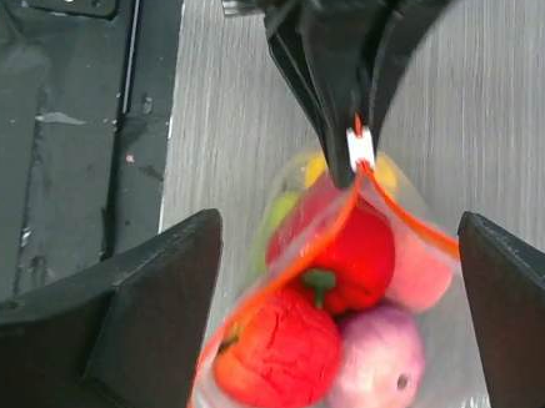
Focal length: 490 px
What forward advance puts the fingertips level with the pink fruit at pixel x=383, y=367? The approach-axis offset between the TCP and the pink fruit at pixel x=383, y=367 is 1.2 cm.
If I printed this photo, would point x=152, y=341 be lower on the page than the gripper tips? Yes.
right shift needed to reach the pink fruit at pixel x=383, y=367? yes
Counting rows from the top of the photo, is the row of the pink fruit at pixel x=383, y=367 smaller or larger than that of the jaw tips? The row number is larger for the pink fruit at pixel x=383, y=367.
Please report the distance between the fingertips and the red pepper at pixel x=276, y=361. From the end effector fingertips to the red pepper at pixel x=276, y=361 it is 13.1 cm.
